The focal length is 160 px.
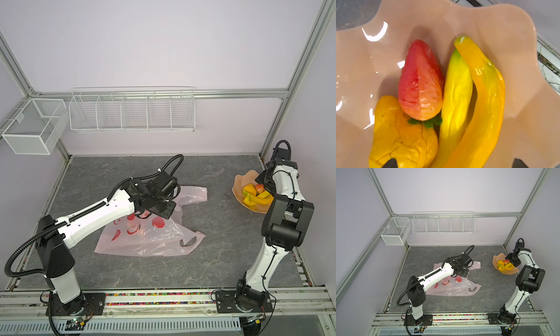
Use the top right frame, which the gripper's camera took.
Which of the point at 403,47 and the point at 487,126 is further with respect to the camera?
the point at 403,47

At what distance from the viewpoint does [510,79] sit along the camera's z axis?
0.155 meters

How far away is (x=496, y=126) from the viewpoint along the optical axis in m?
0.144

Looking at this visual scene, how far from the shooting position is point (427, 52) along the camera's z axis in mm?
152

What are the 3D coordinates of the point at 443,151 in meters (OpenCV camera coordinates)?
(-0.005, 0.067, 0.169)

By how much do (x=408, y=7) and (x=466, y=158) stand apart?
139 mm

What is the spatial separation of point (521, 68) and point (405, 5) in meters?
0.118

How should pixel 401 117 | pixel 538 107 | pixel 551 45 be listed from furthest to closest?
pixel 551 45
pixel 401 117
pixel 538 107

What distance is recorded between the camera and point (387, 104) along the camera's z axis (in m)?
0.169

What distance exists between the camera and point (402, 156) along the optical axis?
0.144 metres

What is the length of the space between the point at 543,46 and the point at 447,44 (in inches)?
5.87

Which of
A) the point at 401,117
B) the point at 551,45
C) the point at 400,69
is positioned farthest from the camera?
the point at 551,45

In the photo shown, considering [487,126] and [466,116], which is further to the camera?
[466,116]

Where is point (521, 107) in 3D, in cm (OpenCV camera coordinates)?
(7.5, 2.2, 15.7)

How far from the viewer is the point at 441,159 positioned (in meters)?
0.169

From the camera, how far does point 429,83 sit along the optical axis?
0.477 ft

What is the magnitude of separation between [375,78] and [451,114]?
0.317 ft

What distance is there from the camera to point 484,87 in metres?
0.142

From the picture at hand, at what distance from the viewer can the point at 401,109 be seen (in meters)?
0.167

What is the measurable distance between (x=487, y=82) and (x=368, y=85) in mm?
133

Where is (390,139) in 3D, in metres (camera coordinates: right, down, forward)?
(-0.054, 0.048, 0.149)

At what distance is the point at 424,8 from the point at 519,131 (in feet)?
0.484
